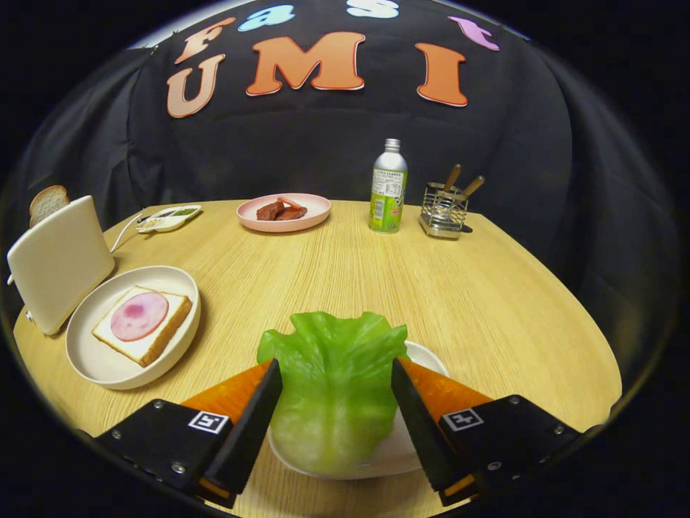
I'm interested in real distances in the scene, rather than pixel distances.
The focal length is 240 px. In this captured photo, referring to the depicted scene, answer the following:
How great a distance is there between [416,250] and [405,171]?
0.17m

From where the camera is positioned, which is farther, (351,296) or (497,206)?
(497,206)

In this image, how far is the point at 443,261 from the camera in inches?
14.80

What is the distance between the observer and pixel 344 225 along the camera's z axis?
49.9 centimetres

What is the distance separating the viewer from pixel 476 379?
169 millimetres

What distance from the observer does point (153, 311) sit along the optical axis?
0.18 meters

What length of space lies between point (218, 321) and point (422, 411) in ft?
0.75

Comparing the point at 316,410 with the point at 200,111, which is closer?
the point at 316,410

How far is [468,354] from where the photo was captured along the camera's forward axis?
199mm

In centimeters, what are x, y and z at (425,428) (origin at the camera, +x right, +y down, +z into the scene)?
(3.4, 7.9, 6.8)

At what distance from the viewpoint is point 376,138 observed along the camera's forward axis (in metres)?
0.62

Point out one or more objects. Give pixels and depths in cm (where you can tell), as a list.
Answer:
- round pink ham slice [139,316]: 17.3 cm
- wooden table [430,287]: 30.7 cm
- white toaster [59,263]
- bread slice [159,342]: 15.9 cm
- small white tray [427,356]: 17.4 cm

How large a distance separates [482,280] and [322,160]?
599 millimetres

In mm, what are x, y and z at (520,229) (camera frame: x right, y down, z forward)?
(650, -132, 693)

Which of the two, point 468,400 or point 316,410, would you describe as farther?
point 316,410

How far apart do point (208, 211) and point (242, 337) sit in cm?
52.5

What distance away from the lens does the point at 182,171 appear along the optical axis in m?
0.74

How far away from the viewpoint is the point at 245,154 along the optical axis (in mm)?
686
